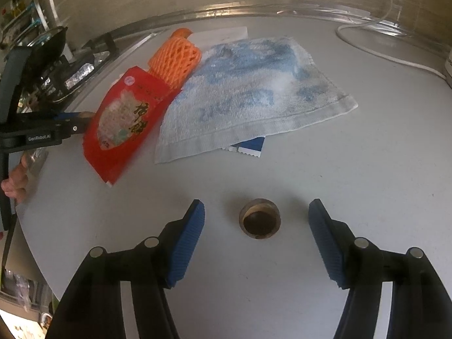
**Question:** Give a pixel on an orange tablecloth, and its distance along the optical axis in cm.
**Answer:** Orange tablecloth not found

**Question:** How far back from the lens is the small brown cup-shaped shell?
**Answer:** About 11.1 centimeters

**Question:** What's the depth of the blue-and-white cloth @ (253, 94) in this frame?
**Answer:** About 16.8 centimeters

